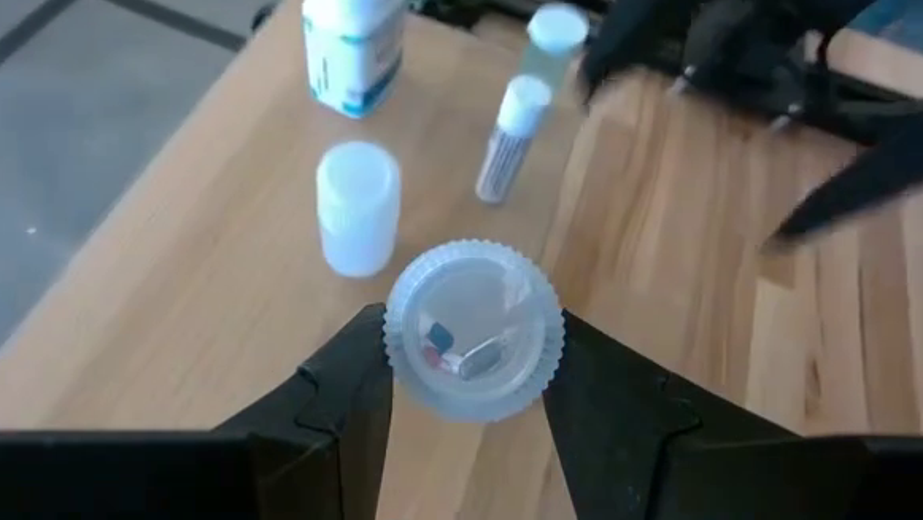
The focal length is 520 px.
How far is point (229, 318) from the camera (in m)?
0.224
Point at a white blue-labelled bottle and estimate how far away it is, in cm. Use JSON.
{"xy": [355, 0], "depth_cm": 22.6}
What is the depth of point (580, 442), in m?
0.084
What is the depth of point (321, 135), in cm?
27.4
